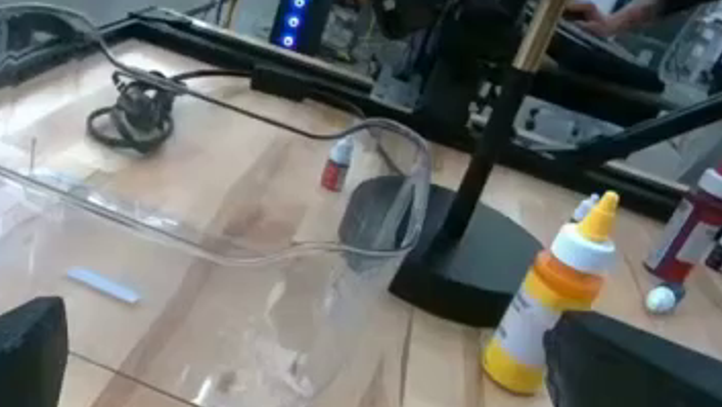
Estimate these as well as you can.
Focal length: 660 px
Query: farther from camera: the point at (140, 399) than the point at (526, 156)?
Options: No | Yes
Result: No
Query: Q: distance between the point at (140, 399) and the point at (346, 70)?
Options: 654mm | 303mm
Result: 654mm
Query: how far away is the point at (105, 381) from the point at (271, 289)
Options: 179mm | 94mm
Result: 94mm
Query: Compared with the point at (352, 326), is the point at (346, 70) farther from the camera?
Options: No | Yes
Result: Yes
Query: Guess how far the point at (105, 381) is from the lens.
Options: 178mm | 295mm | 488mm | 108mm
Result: 295mm
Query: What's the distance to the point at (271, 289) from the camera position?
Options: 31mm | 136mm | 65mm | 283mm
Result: 283mm
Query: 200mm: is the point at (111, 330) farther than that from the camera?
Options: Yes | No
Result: Yes
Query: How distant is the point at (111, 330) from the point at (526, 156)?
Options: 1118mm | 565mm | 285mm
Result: 565mm
